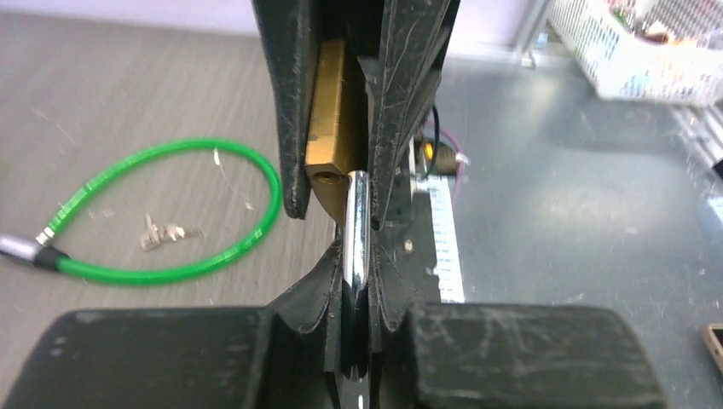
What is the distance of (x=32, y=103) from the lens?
1.550ft

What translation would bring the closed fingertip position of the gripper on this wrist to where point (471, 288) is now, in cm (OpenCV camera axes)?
(11.1, 6.3, 21.4)

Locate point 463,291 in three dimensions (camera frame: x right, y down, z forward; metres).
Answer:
(0.100, 0.084, 0.360)

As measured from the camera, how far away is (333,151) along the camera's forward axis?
0.362 feet

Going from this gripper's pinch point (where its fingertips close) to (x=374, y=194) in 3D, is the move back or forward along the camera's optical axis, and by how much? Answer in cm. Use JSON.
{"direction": "back", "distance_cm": 3.3}

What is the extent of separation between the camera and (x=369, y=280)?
102 mm

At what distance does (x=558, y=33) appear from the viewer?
0.682m

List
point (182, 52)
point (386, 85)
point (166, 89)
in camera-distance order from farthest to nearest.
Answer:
point (182, 52), point (166, 89), point (386, 85)

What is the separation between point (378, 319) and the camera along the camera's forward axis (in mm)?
75

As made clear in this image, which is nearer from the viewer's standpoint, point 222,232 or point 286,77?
point 286,77

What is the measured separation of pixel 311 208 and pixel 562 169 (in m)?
0.327

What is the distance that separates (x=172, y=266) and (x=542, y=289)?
366 mm

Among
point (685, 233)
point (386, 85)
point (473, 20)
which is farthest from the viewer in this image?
point (473, 20)

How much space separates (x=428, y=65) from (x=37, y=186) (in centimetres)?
46.8

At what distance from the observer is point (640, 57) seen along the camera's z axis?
495 millimetres

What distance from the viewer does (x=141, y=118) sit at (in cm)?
47.3

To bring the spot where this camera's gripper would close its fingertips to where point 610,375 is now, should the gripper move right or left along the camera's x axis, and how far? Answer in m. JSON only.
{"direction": "right", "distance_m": 0.024}

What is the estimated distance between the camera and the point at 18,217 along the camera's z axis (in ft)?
1.217

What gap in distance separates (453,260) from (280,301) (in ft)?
1.047

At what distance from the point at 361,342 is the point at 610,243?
0.419 meters

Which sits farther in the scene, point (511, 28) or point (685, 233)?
point (511, 28)

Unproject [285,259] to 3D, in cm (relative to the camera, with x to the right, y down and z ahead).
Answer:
(-7.6, 5.4, 36.8)

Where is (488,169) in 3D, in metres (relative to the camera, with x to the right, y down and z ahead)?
(0.160, -0.045, 0.465)

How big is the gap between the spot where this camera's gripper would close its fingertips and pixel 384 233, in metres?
0.245

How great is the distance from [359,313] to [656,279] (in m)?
0.428

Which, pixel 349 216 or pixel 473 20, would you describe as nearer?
pixel 349 216

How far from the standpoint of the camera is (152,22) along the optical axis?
2.019 ft
